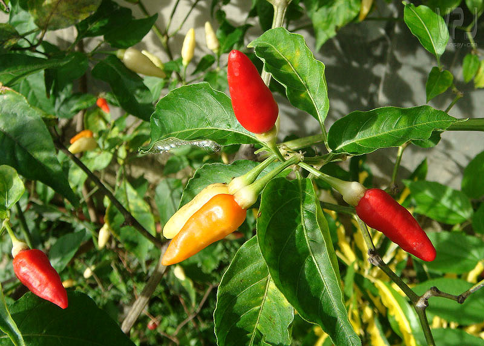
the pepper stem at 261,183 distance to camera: 0.187 m.
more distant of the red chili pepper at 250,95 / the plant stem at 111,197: The plant stem.
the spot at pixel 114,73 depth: 0.279 m.
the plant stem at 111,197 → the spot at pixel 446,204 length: 0.226 m.
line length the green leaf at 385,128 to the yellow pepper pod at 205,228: 0.077 m.
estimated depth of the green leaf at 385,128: 0.196 m.
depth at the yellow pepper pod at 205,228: 0.177 m.
